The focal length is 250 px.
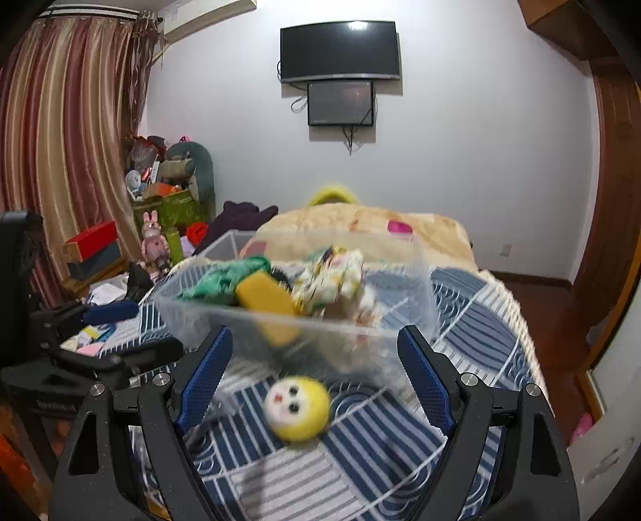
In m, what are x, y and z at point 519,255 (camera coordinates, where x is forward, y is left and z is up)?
(1.382, -1.547, 0.086)

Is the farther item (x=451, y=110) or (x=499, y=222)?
(x=499, y=222)

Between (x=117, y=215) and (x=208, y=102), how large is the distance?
106.2 cm

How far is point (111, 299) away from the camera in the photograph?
2.082ft

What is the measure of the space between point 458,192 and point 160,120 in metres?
2.37

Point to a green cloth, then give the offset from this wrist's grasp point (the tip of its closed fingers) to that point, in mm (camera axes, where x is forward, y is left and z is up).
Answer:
(224, 277), offset (82, 80, 27)

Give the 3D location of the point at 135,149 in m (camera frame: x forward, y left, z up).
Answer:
(1.459, 1.451, 0.949)

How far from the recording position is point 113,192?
4.189 feet

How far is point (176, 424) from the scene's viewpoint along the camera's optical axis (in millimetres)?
54

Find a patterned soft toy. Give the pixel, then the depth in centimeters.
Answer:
(333, 277), 18.3 centimeters

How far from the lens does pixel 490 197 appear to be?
4.217ft

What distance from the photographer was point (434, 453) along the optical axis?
12.5cm

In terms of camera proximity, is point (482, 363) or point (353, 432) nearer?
point (353, 432)

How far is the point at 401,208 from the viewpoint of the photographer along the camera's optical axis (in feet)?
4.92

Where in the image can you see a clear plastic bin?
(224, 317)

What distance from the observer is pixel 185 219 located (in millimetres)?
1513

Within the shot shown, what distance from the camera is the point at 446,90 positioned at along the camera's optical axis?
1056 millimetres

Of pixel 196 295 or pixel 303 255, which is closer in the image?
pixel 196 295

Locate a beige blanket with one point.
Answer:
(361,229)

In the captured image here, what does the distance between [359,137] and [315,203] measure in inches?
20.66

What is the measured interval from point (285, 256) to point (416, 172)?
4.455 ft

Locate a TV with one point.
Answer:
[341, 52]

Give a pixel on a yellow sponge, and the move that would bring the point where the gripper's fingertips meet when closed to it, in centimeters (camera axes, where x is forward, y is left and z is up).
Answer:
(267, 299), offset (7.3, 4.0, 0.9)
